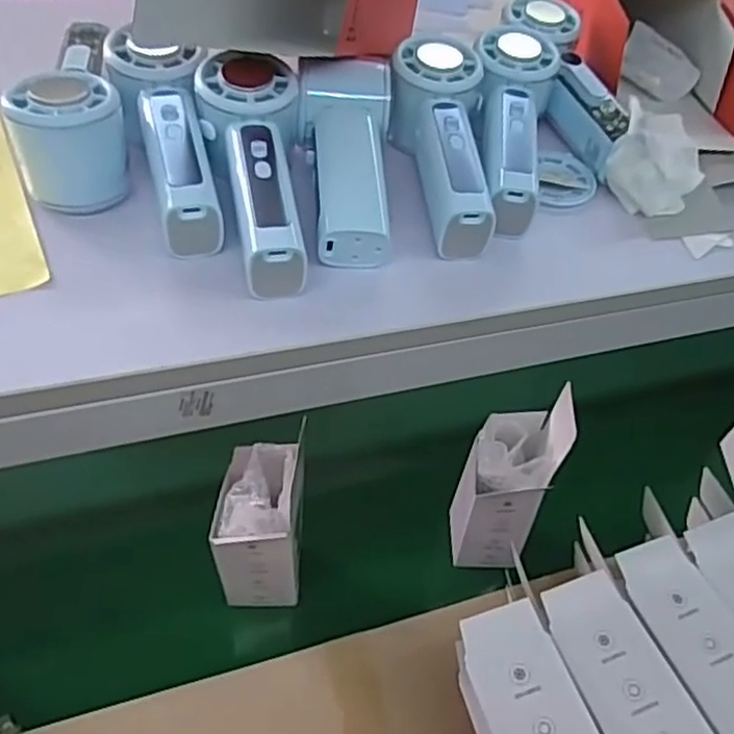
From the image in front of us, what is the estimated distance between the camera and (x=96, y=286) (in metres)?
0.389

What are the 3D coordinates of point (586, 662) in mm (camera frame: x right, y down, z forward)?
(166, 223, 534)

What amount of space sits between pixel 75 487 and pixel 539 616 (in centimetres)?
66.3

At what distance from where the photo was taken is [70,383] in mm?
349

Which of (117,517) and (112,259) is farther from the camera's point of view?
(117,517)

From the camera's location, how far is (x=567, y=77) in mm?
483

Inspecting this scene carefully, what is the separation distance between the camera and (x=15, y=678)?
0.796m

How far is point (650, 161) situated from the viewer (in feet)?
1.498

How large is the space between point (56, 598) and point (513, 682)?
55.4 cm

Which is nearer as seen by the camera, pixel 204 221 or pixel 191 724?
pixel 204 221

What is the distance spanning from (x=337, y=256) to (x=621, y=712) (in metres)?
0.385

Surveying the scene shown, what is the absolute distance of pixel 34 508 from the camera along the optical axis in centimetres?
94.0

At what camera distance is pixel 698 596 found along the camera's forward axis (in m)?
0.572

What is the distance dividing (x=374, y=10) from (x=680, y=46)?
0.822 ft

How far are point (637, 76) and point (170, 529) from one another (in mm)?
682

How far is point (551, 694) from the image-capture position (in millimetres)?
512

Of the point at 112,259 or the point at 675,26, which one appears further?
the point at 675,26

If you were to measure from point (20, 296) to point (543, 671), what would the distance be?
429 mm

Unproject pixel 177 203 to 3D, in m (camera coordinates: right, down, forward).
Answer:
(-0.098, -0.085, 0.377)

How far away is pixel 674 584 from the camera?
1.889ft

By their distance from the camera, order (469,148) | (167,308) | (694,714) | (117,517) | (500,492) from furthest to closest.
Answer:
(117,517)
(500,492)
(694,714)
(469,148)
(167,308)

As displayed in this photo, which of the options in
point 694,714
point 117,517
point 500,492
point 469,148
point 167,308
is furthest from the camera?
point 117,517

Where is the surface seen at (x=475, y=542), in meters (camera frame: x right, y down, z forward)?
(0.115, 0.187, 0.756)
